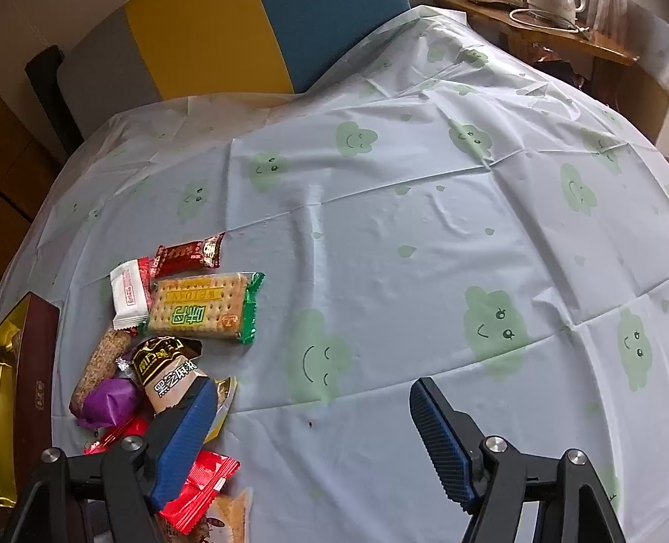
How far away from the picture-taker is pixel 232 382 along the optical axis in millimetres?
200

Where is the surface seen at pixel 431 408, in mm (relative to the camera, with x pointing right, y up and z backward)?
(32, -44, -90)

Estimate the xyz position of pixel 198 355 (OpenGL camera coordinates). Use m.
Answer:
(-0.106, -0.064, -0.217)

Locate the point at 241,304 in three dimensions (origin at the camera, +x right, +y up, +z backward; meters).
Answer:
(-0.069, -0.024, -0.221)

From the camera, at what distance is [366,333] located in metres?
0.205

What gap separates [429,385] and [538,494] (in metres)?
0.056

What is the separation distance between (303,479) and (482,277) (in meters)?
0.184

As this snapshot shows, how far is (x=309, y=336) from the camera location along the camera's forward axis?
212 millimetres

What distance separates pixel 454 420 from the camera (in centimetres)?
8.2

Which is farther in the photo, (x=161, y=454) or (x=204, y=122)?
(x=204, y=122)

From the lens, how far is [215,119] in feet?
2.358

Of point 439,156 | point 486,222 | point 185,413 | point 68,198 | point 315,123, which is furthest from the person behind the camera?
point 68,198

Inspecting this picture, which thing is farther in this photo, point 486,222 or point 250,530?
point 486,222

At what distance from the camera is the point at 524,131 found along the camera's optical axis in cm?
27.6

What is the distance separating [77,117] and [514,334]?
4.182ft

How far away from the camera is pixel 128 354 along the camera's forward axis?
0.722 ft

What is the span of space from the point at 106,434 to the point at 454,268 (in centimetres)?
30.0

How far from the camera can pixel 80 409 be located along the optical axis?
0.616 feet

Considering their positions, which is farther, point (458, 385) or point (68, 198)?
point (68, 198)

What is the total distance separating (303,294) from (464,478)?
0.183 metres

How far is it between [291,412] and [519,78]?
1.842 ft

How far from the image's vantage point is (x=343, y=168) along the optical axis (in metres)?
0.295

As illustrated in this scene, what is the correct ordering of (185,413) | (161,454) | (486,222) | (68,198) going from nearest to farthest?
(161,454), (185,413), (486,222), (68,198)
